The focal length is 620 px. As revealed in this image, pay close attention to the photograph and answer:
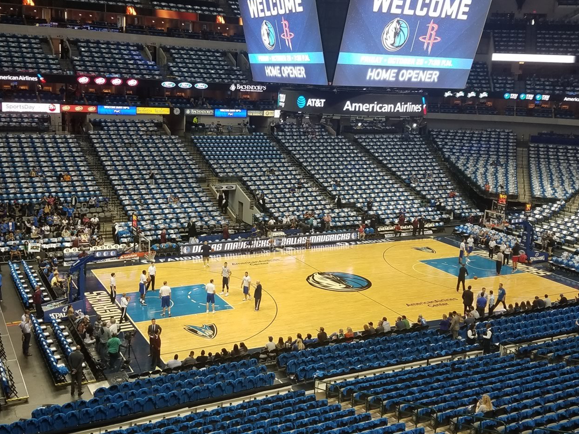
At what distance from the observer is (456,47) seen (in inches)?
946

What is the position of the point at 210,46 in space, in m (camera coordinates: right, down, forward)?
(-5.83, -12.54, 45.20)

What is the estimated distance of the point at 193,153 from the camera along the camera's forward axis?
39207 mm

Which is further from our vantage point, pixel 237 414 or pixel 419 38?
pixel 419 38

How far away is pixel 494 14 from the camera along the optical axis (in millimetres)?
53076

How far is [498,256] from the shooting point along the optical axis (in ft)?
96.3

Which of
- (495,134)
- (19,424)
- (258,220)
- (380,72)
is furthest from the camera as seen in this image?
(495,134)

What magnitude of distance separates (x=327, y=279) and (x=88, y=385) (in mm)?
12643

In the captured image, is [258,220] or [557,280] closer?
[557,280]

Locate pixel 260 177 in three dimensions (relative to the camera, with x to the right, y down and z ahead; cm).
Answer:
(-179, -245, 3786)

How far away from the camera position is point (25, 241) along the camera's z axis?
27003 millimetres

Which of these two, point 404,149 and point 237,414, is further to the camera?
point 404,149

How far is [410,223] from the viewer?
36.8m

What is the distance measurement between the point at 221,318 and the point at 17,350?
267 inches

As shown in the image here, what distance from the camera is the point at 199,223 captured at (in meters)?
32.2

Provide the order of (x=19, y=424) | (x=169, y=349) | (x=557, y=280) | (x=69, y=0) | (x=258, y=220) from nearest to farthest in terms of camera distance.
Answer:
(x=19, y=424) < (x=169, y=349) < (x=557, y=280) < (x=258, y=220) < (x=69, y=0)

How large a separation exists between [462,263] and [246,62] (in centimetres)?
2494

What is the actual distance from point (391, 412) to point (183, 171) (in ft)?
81.7

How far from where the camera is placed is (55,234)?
94.1 ft

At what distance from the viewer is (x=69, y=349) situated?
17.6 meters

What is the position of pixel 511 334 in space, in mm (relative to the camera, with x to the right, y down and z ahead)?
(6978, 3672, 19946)

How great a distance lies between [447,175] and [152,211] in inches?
866

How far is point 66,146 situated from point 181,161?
6.71 m
